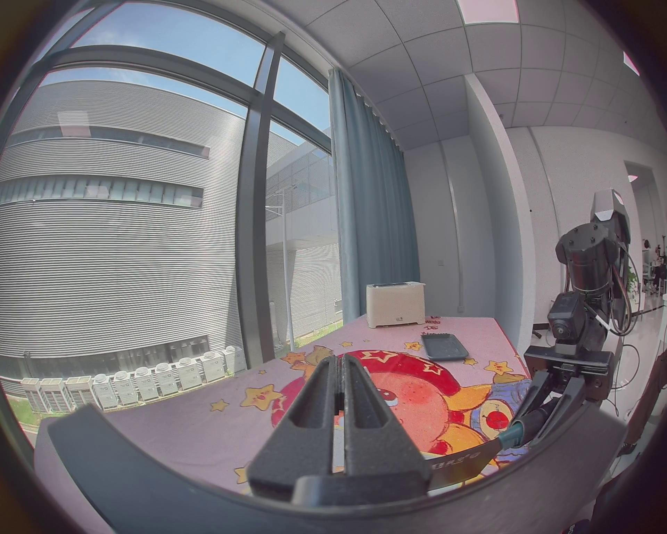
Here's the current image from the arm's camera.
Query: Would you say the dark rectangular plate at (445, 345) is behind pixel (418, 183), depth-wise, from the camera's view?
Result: no
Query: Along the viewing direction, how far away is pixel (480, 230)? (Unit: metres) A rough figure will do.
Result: 2.34 metres
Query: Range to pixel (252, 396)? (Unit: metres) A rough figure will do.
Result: 0.29 metres
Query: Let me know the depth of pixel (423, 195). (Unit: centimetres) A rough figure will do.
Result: 284 centimetres
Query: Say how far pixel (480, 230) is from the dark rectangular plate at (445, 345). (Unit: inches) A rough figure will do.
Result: 114 inches
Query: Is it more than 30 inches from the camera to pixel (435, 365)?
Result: no
